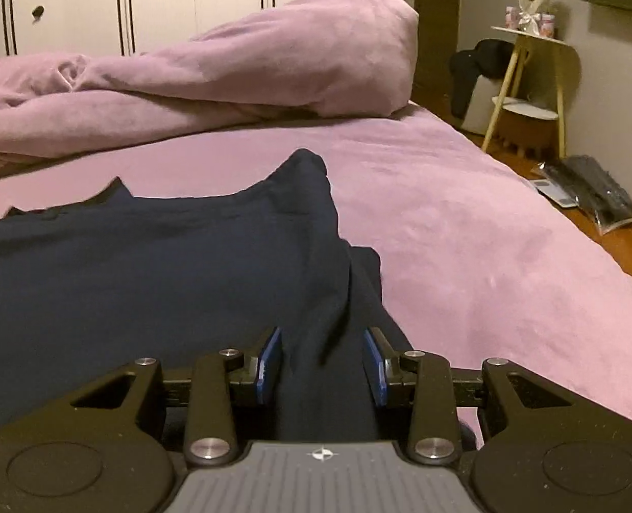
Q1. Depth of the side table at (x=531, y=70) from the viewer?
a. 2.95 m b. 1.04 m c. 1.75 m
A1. c. 1.75 m

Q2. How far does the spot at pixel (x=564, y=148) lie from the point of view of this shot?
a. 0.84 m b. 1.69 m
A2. b. 1.69 m

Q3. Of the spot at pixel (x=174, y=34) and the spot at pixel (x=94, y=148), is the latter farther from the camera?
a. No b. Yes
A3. a. No

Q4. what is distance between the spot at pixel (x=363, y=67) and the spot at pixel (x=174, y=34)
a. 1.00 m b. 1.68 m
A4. b. 1.68 m

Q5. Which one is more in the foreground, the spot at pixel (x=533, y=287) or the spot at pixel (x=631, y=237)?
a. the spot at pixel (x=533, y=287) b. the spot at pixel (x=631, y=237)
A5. a. the spot at pixel (x=533, y=287)

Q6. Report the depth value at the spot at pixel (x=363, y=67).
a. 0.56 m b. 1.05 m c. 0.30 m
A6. a. 0.56 m

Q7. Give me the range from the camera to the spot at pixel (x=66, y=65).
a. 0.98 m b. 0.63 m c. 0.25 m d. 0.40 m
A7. b. 0.63 m

